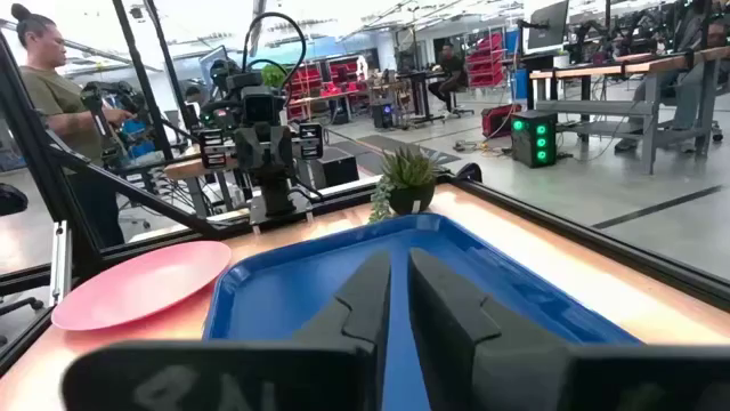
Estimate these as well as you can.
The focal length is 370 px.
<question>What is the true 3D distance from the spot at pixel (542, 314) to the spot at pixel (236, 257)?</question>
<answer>The distance is about 48.4cm.</answer>
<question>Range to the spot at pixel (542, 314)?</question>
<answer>About 35.1cm.</answer>
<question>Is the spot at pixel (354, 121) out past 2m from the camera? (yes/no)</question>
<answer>yes</answer>
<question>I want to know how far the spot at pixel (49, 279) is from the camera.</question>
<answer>It's about 65.7cm away.</answer>
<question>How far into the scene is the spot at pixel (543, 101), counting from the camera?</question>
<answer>About 352.2cm.</answer>
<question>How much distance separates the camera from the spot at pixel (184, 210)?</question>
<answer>72.5cm or so.</answer>
